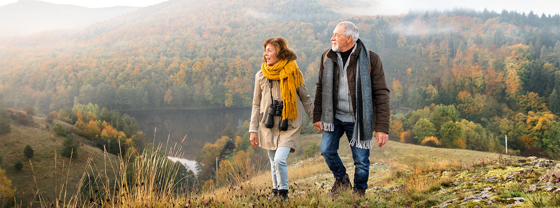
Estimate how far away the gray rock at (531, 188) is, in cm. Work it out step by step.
Edge pixels: (523, 188), (539, 186)
Actual span ≈ 12.6 cm
Apparent span = √((539 - 523)² + (188 - 186)²) = 16 px
Focal length ≈ 330 px
Depth = focal length × actual span / apparent span = 330 × 12.6 / 16 = 259.9 cm
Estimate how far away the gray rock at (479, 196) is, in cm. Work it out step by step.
Edge pixels: (464, 201), (492, 187)
Actual span ≈ 25.3 cm
Apparent span = √((492 - 464)² + (201 - 187)²) = 31 px
Depth = focal length × actual span / apparent span = 330 × 25.3 / 31 = 269.3 cm
